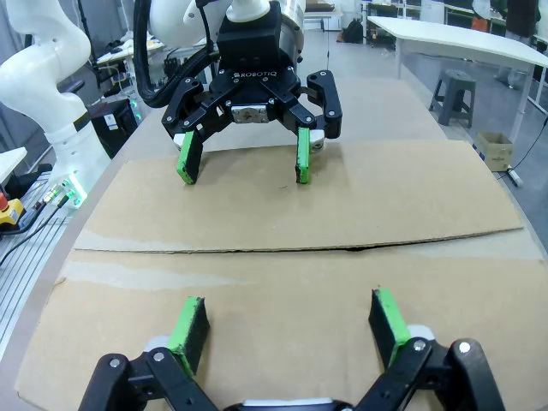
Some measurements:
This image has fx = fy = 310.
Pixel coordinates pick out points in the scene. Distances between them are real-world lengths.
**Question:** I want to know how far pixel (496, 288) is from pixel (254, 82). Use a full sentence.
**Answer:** In the real scene, pixel (496, 288) and pixel (254, 82) are separated by 24.1 cm, point to point.

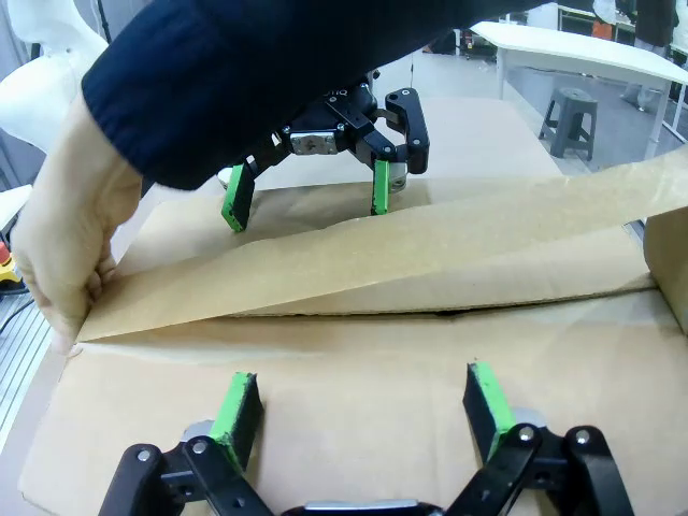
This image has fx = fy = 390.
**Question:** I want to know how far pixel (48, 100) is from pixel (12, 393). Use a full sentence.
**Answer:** In the real scene, pixel (48, 100) and pixel (12, 393) are separated by 46.7 cm, point to point.

